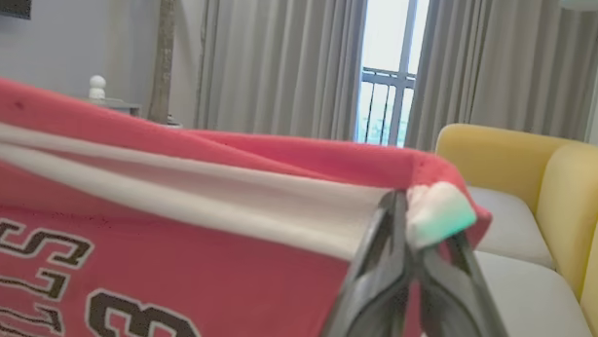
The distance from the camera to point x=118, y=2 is 3.2 meters.
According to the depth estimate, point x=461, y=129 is 2.5 meters from the camera.
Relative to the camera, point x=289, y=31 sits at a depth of 3.7 meters.
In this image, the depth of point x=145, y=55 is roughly 3.4 meters.
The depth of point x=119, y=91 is 3.3 meters.
